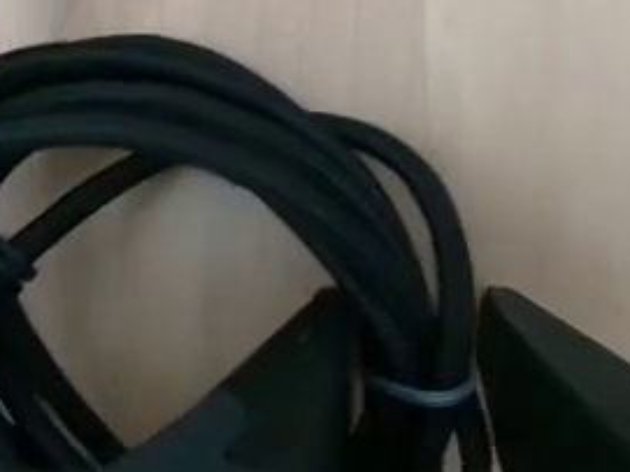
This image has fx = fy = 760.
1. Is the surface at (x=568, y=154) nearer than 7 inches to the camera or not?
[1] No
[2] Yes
[2] Yes
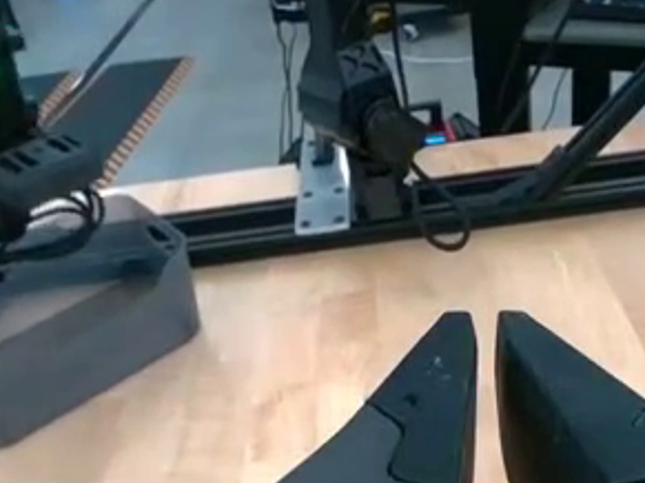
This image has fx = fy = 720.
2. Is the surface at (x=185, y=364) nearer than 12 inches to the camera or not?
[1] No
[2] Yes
[1] No
